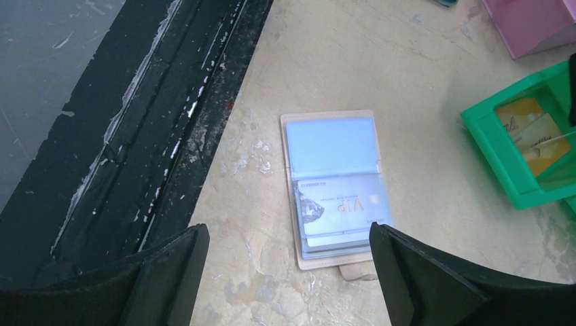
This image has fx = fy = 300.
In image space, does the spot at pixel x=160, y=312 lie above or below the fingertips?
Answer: Below.
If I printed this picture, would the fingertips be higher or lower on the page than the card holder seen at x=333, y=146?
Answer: Lower.
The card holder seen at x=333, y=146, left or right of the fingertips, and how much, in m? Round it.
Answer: Right: 0.05 metres.
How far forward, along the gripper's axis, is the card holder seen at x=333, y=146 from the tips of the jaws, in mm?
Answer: Roughly 159 millimetres.
